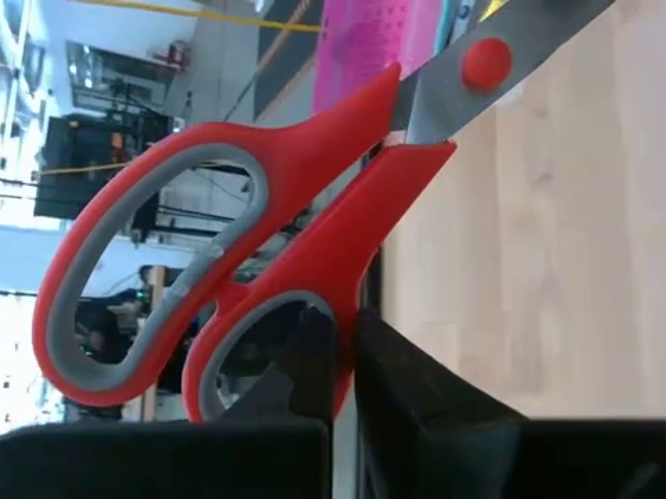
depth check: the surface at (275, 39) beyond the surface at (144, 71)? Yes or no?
no
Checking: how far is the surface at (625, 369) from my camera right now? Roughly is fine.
27 cm
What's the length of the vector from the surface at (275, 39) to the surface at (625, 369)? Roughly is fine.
383 cm
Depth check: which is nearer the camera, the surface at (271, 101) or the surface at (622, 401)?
the surface at (622, 401)
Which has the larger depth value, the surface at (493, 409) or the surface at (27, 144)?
the surface at (27, 144)
